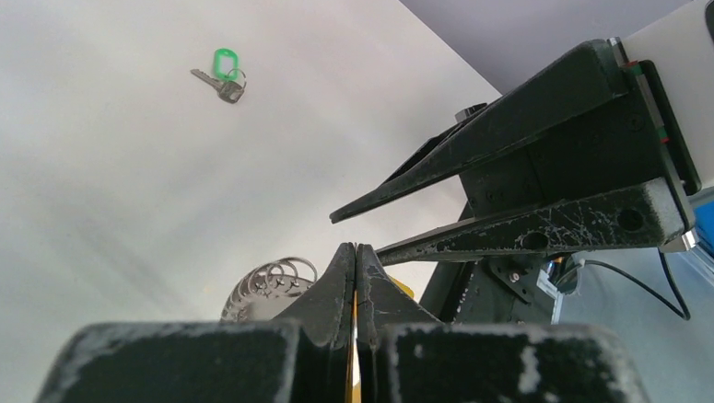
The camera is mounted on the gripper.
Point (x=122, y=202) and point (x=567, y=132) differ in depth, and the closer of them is point (x=567, y=132).
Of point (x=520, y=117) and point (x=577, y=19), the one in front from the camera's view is point (x=520, y=117).
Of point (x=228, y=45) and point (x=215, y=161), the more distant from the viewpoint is point (x=228, y=45).
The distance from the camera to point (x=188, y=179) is thirty-four centimetres.
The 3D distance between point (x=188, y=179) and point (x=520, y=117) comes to twenty-eight centimetres.
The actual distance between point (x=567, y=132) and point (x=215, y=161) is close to twenty-nine centimetres.
